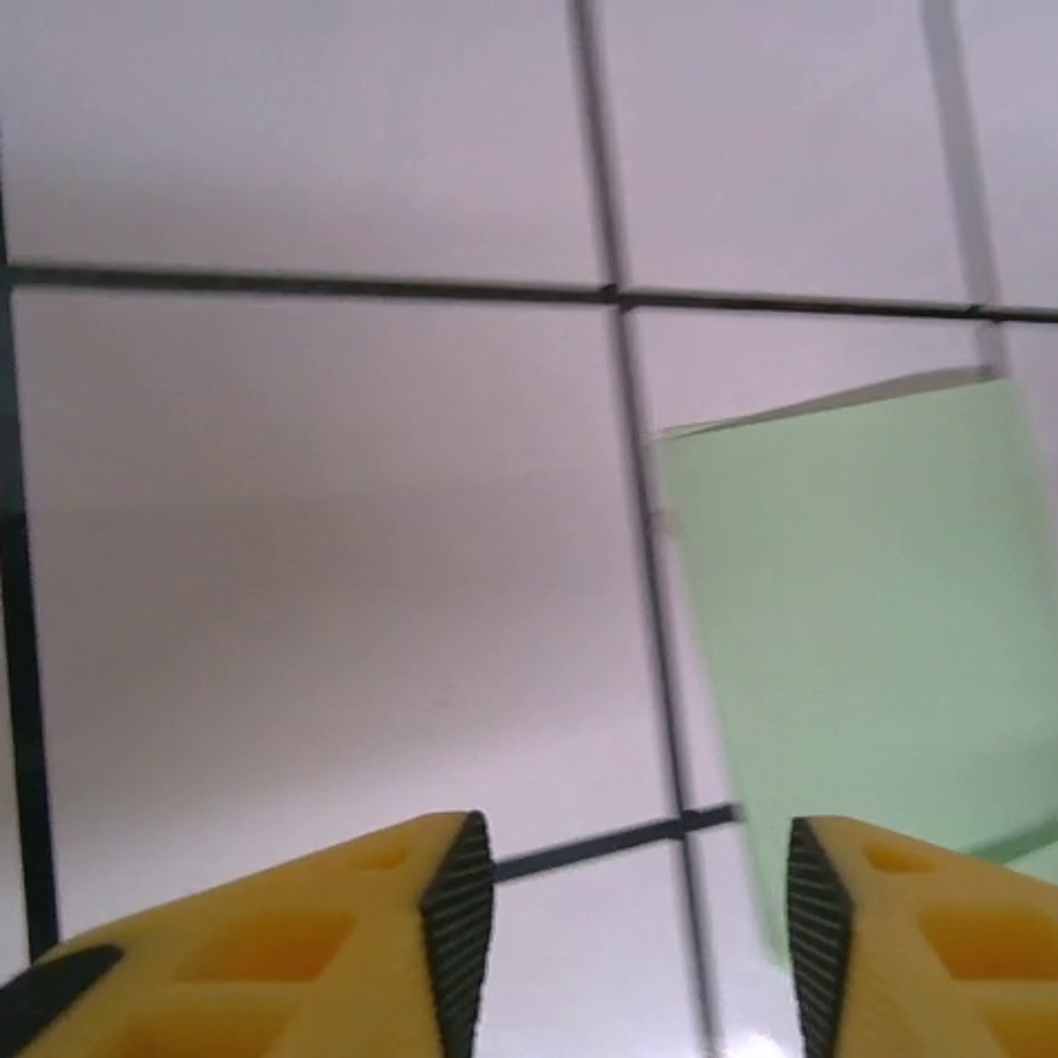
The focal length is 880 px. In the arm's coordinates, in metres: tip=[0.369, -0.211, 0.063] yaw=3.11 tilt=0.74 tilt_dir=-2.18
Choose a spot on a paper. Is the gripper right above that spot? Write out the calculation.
Paper: pixel (875, 642)
Spot straight below the gripper: (477, 786)
Offset right in the picture ≈ 0.086 m
Offset up in the picture ≈ 0.025 m
Picture right, in the arm's axes = (cos(yaw), sin(yaw)) = (cos(3.11), sin(3.11)) = (-1.000, 0.032)
Picture up, in the arm's axes = (-sin(yaw), cos(yaw)) = (-0.032, -1.000)
Move = offset right × picture right + offset up × picture up = 0.086 × (-1.000, 0.032) + 0.025 × (-0.032, -1.000) = (-0.087, -0.022) m
New position = tip + move = (0.369, -0.211) + (-0.087, -0.022) = (0.282, -0.233) m
Length of the move = √((-0.087)² + (-0.022)²) = 0.090 m
Lined up (within 0.02 m)? 0.090 ≥ 0.02, so no
